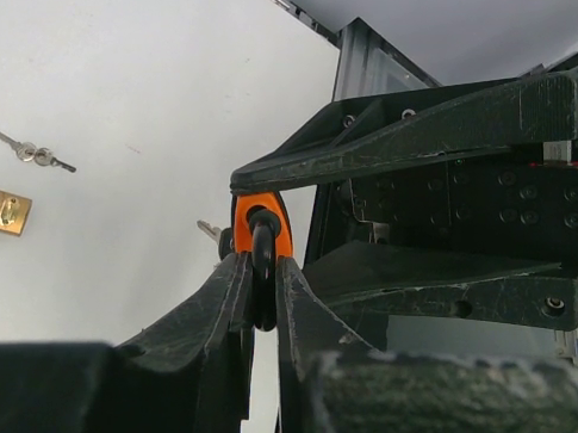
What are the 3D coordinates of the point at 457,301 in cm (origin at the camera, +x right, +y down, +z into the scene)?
(6.4, 3.2, 18.0)

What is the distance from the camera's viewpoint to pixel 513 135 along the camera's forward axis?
6.31 inches

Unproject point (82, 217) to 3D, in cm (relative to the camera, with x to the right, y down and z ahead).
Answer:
(-17.5, 0.1, 39.2)

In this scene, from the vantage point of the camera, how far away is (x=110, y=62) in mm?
451

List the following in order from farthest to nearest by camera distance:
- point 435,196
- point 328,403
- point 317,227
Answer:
point 317,227 → point 435,196 → point 328,403

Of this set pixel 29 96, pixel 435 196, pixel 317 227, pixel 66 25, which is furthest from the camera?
pixel 317 227

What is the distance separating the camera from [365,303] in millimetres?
183

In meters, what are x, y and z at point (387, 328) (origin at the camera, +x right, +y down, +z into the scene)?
(0.118, 0.134, 0.563)

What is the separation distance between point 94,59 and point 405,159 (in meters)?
0.381

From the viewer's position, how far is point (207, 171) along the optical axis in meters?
0.481

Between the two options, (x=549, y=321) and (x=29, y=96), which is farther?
(x=29, y=96)

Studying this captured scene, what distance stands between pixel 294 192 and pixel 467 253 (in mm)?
351

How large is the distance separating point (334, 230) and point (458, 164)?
1.165 ft

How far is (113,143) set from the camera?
0.428 meters

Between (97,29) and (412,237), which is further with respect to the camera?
(97,29)

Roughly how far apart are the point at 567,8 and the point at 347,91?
0.309m

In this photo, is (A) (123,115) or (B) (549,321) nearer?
(B) (549,321)

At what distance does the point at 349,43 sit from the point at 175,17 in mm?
281

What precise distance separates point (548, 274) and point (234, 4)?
52.1cm

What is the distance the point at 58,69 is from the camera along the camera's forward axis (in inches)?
16.45

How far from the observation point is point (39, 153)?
0.385 metres

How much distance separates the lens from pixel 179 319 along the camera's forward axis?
9.1 cm

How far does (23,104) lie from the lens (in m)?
0.390
